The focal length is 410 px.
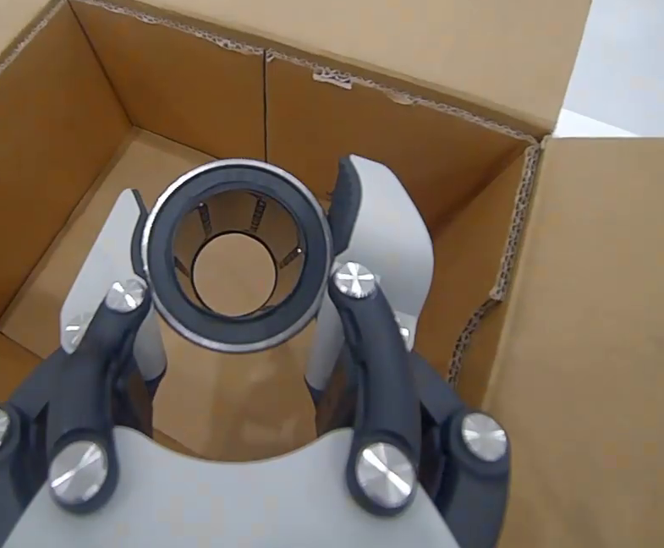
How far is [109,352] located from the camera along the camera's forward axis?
0.079m

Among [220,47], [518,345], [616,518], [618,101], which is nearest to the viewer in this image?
[616,518]

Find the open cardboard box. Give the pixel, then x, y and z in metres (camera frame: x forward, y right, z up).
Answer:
(195, 86), at (0.256, -0.095, 0.131)

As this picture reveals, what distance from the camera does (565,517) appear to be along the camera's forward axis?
155 mm

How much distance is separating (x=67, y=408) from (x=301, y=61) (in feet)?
0.668

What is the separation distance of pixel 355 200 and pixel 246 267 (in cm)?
23.9

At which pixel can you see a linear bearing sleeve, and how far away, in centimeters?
[157, 259], 9.9 centimeters

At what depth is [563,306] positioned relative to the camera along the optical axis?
18.1cm

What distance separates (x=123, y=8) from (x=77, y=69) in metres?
0.068

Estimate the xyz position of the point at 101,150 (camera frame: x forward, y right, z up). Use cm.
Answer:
(31.3, -20.2, 10.4)

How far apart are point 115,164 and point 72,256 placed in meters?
0.092

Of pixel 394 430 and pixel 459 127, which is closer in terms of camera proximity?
pixel 394 430

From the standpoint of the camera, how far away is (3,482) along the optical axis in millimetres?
59

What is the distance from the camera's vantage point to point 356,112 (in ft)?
0.767

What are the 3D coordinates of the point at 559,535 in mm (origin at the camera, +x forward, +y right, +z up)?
(153, 73, -84)

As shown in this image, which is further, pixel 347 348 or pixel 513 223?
pixel 513 223

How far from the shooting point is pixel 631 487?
0.153 meters

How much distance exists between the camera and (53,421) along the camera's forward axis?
2.57 inches

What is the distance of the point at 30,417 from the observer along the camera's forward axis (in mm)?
70
